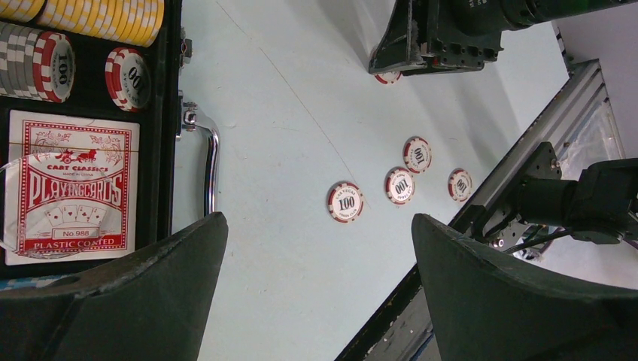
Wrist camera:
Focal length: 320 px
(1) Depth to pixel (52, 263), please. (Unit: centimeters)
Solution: 19.5 centimeters
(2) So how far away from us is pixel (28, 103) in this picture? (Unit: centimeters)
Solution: 18.8 centimeters
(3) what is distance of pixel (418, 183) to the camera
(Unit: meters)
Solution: 0.372 meters
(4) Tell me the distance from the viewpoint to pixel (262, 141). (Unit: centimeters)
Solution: 28.2 centimeters
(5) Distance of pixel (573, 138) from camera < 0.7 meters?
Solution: yes
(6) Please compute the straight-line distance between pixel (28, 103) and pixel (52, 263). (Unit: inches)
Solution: 3.8 inches
